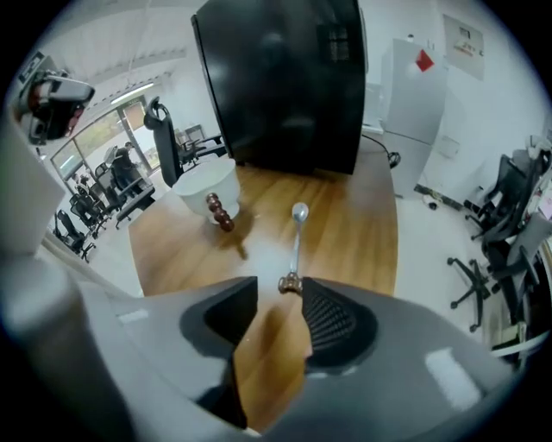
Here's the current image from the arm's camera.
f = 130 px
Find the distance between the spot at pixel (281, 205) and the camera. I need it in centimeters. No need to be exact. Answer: About 23 cm
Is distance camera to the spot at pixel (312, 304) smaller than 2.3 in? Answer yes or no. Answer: No
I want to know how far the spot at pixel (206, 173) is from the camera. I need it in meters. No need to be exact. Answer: About 0.22 m
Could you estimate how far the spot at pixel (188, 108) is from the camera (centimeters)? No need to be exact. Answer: About 260 cm
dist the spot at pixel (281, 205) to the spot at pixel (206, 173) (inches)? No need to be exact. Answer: About 6 in
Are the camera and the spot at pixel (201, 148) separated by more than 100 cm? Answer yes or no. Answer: Yes
